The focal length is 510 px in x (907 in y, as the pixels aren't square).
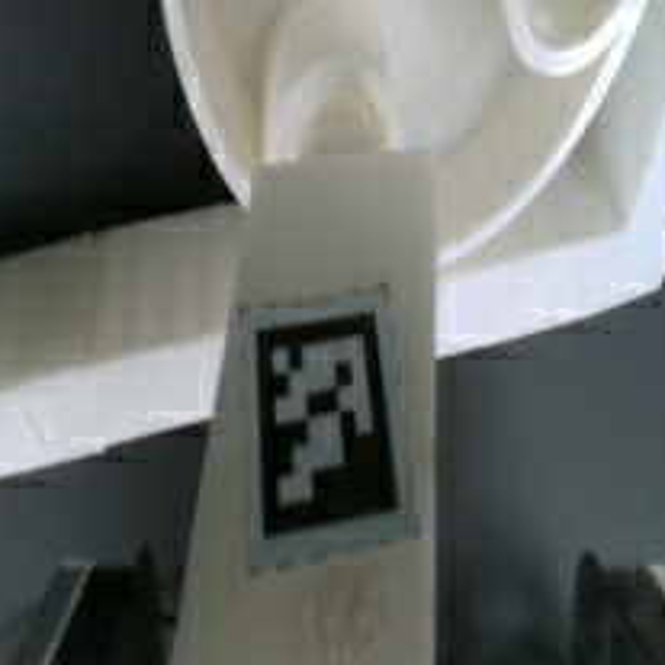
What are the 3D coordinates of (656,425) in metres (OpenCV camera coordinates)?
(0.164, 0.026, 0.257)

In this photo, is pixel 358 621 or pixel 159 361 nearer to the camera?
pixel 358 621

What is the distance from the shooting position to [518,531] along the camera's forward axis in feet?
0.929

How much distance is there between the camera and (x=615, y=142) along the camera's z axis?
144mm

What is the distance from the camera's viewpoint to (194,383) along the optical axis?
0.470 ft

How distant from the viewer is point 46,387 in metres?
0.135

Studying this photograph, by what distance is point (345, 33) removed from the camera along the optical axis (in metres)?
0.112

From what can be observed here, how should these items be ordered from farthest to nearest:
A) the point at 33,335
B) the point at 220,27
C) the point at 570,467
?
the point at 570,467 → the point at 33,335 → the point at 220,27

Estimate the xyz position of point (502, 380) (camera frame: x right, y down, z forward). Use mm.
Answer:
(74, 12, 221)

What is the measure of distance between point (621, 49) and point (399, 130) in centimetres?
5.1

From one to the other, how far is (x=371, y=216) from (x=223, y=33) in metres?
0.050

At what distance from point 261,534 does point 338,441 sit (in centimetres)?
1.4

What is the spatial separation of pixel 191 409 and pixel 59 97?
0.058 metres

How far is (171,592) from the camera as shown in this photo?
254 millimetres

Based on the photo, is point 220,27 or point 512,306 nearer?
point 220,27

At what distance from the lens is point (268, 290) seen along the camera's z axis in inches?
3.41

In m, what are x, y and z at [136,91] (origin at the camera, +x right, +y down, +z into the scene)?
(-0.052, -0.036, 0.136)

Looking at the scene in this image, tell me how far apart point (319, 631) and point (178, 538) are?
181mm

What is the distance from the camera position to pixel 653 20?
124mm

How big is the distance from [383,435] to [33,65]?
109 millimetres

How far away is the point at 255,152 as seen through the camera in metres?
0.119

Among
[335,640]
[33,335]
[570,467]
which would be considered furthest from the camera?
[570,467]

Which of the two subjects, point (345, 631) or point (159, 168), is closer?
point (345, 631)
